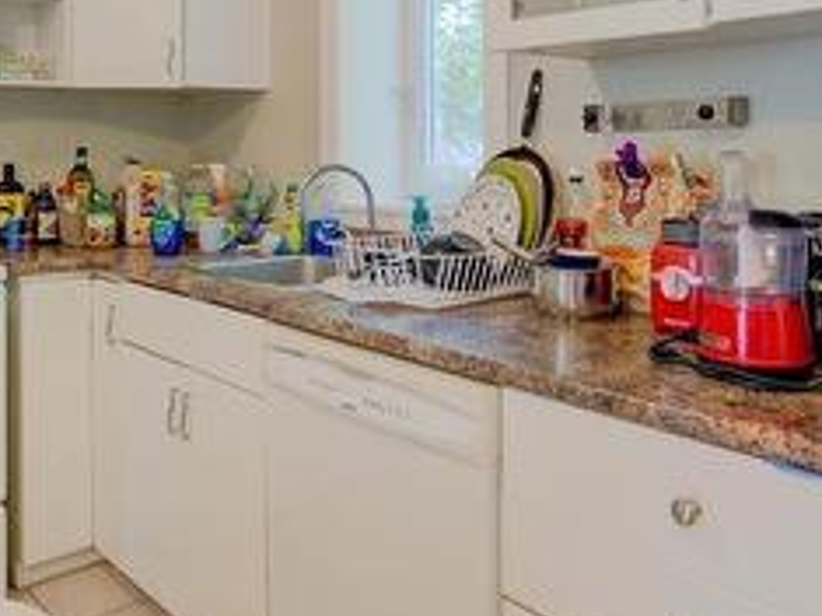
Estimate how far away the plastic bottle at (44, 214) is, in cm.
263.4
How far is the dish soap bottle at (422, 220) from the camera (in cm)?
210.2
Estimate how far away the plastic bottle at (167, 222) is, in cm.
245.9
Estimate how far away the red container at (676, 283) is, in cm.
135.7
